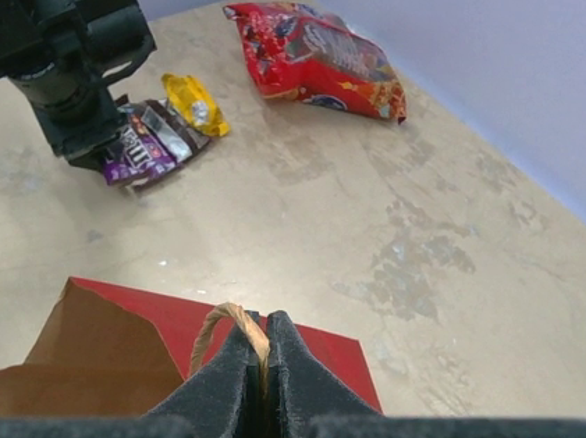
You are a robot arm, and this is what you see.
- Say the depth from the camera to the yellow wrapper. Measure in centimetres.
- 69.2 cm.
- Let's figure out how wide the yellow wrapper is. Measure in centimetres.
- 4.5 cm.
